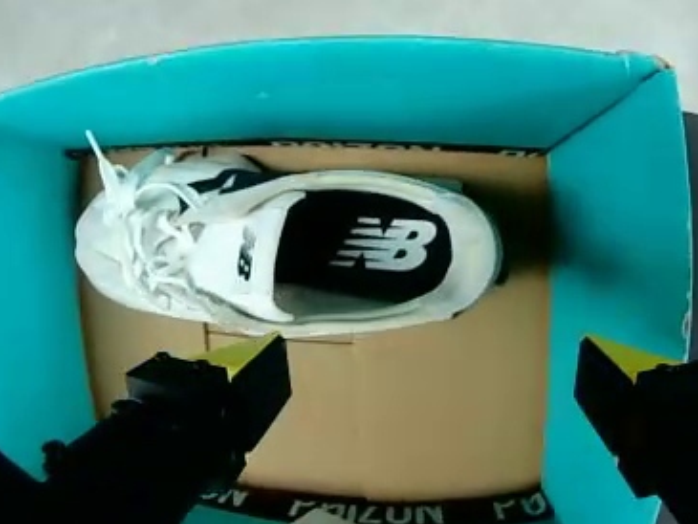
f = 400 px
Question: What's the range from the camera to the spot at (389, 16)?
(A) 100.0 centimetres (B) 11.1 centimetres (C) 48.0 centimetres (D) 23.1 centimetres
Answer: (A) 100.0 centimetres

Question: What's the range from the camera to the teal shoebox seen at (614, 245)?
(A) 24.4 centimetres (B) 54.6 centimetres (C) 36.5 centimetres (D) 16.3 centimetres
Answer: (D) 16.3 centimetres

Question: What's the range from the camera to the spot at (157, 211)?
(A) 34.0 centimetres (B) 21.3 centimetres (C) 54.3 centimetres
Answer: (B) 21.3 centimetres

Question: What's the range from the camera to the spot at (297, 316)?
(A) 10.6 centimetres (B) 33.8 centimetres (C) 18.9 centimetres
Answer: (C) 18.9 centimetres

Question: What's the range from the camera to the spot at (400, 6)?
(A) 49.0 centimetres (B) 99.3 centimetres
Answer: (B) 99.3 centimetres

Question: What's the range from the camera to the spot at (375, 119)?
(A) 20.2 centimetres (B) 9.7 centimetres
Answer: (A) 20.2 centimetres

